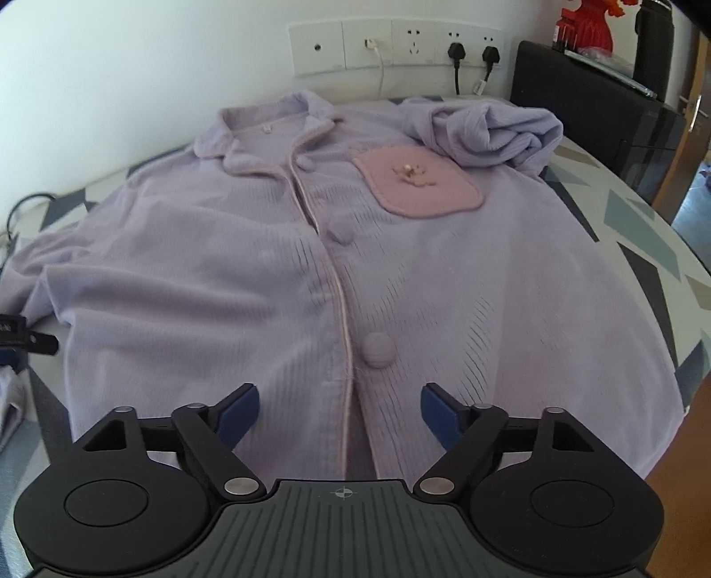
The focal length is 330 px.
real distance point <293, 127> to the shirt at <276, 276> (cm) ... 29.1
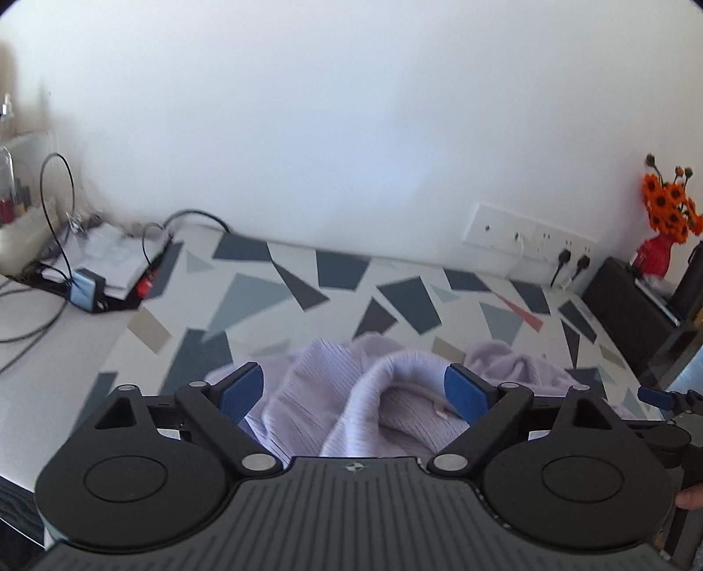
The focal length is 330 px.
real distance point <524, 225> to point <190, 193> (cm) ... 69.3
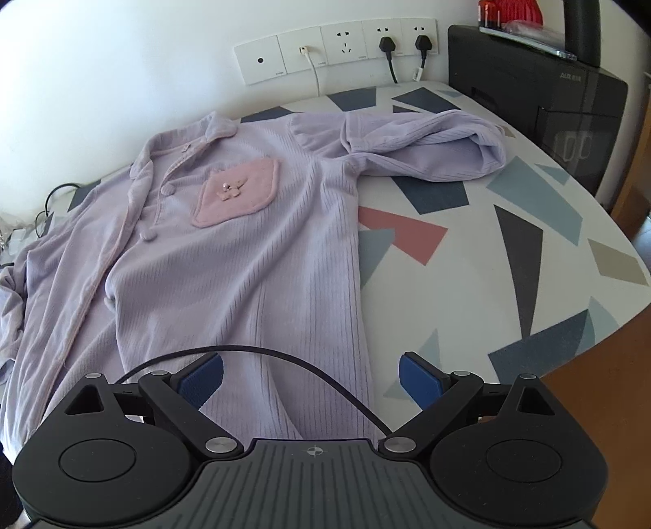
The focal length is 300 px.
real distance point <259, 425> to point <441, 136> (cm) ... 34.0
